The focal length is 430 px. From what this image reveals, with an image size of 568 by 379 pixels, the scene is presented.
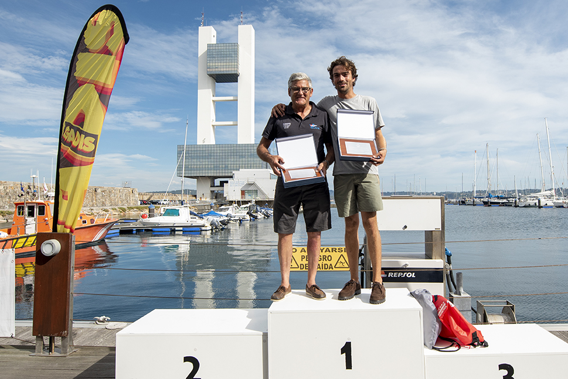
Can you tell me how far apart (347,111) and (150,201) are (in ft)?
265

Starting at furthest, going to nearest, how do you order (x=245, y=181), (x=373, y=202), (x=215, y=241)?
(x=245, y=181) > (x=215, y=241) > (x=373, y=202)

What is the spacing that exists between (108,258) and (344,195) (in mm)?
22918

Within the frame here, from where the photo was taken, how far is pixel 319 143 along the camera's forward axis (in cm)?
309

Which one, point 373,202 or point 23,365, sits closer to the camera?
point 373,202

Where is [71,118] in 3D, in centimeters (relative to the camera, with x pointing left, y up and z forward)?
(191, 66, 420)

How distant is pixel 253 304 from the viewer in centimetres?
1333

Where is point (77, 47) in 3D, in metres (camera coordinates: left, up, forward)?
(1.90, 1.34, 4.23)

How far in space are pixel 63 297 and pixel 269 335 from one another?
84.2 inches

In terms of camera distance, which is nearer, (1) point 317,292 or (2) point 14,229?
(1) point 317,292

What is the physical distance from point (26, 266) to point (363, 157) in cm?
2008

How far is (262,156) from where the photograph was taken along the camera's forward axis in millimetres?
3261

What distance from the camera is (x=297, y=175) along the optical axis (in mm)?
2935

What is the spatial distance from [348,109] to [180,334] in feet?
5.72

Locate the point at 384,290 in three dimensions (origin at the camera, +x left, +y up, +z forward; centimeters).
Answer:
(-64, -63, 272)

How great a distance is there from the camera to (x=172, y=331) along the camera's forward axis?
9.20ft

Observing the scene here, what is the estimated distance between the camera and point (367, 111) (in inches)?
112

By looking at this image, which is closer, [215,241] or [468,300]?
[468,300]

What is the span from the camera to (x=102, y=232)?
26274 millimetres

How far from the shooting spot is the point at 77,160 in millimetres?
4227

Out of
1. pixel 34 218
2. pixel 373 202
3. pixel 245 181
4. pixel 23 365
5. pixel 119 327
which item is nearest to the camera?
pixel 373 202

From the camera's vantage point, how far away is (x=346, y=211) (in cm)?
289

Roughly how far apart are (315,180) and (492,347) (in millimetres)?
1510
